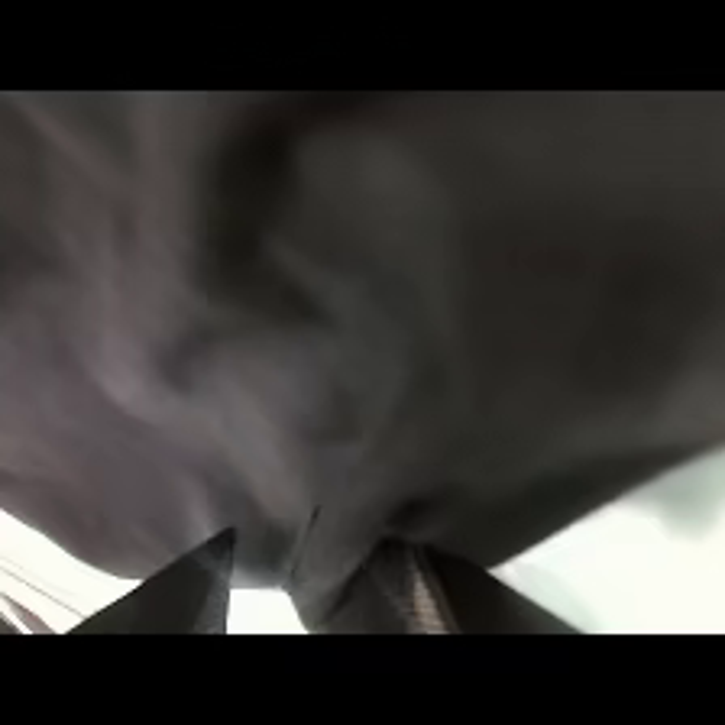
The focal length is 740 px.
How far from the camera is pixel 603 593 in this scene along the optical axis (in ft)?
0.484

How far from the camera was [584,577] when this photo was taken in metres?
0.147

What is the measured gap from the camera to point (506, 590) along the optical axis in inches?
5.85

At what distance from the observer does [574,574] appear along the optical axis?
0.148m

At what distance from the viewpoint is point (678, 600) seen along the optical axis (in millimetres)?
139

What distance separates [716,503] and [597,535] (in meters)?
0.023

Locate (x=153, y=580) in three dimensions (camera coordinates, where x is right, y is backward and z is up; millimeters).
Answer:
(-33, -154, -37)

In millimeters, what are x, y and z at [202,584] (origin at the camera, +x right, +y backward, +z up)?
(-24, -156, -38)

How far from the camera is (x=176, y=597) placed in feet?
0.478

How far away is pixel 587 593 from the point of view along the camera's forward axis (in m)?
0.150

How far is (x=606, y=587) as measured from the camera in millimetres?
146

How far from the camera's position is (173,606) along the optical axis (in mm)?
141

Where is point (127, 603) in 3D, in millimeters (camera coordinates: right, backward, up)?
(-36, -142, -38)
